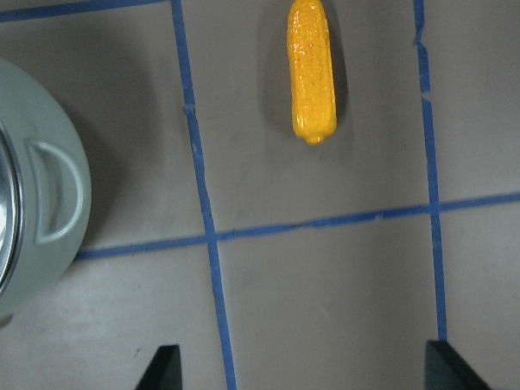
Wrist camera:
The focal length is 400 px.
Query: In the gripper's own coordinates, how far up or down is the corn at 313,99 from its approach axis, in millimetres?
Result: Up 137 mm.
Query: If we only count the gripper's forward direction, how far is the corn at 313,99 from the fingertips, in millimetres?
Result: Approx. 215 mm.
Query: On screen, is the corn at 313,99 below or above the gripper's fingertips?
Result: Above.
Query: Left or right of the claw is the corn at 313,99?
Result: right
